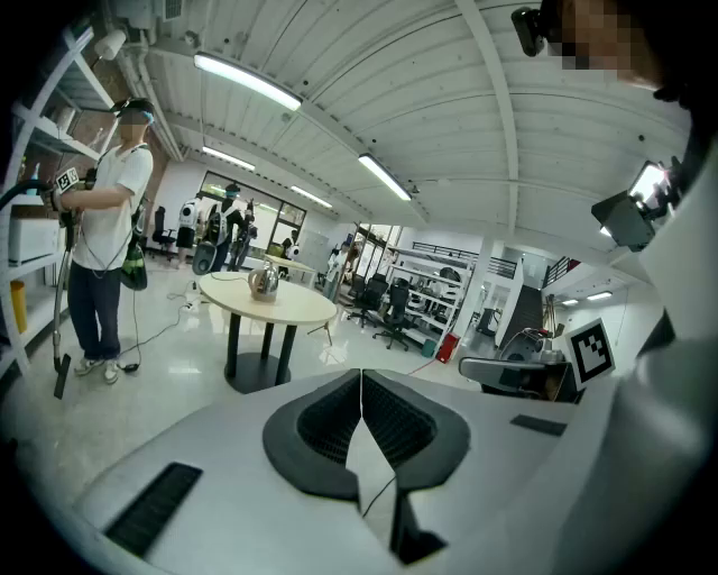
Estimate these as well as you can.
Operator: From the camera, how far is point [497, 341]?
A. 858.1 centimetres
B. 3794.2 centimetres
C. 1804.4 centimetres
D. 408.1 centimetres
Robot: D
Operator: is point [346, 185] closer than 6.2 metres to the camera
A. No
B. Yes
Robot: B
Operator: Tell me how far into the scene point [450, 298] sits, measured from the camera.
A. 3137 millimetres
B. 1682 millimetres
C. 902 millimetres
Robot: A
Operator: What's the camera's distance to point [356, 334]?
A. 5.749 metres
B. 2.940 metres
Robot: B
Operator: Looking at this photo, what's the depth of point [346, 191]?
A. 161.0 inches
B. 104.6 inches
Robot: A
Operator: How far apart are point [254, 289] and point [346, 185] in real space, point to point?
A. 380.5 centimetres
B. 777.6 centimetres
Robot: A
